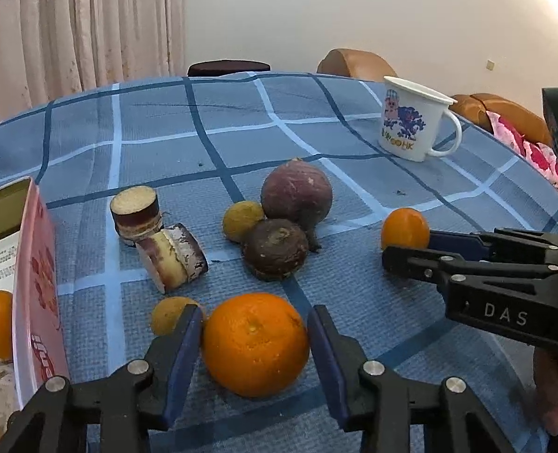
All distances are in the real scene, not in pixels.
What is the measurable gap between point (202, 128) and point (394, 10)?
2514mm

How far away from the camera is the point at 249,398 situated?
0.113 metres

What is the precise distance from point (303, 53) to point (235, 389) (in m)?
2.586

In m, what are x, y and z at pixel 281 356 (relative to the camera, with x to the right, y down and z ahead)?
(0.002, 0.049, 0.102)

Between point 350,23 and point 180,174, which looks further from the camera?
point 350,23

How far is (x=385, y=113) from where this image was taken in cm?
34.0

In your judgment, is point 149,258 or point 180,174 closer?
point 149,258

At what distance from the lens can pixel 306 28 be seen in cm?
200.6

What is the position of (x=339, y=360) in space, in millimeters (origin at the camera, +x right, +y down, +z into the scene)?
(19, 41, 81)

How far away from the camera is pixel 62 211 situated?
19.9 cm

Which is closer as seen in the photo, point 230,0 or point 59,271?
point 59,271

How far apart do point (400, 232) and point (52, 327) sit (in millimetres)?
210

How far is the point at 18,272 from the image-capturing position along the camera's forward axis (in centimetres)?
9.3

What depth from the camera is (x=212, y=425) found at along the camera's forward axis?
0.100 metres

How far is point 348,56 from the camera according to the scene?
1.259m

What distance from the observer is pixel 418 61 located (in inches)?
80.69

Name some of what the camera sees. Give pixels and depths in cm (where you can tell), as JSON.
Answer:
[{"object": "pink box", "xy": [39, 272], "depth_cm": 11.7}, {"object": "table", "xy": [165, 141], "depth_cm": 30.4}, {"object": "curtain", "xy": [62, 0]}]

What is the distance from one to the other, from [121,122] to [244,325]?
327 mm
